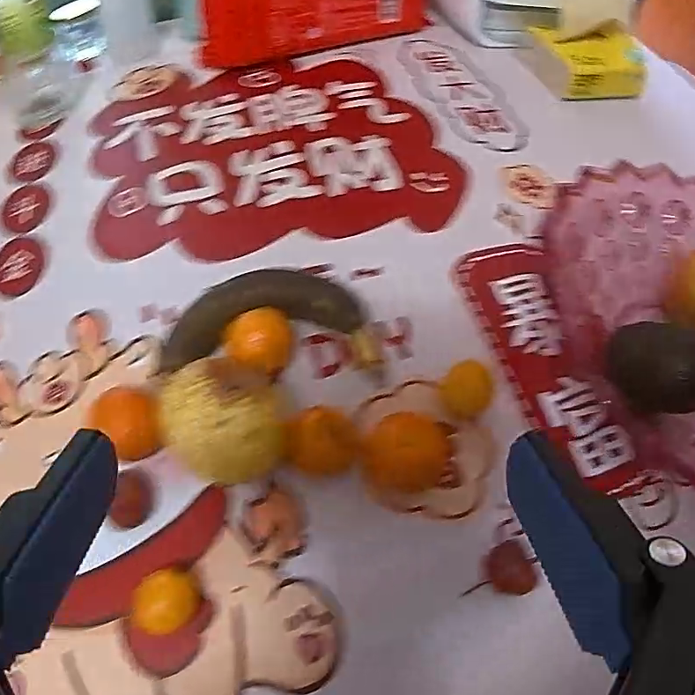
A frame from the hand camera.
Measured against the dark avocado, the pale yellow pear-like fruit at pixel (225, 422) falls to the left in the image.
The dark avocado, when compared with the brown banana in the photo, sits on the right.
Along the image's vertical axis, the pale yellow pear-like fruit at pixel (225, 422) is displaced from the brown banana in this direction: down.
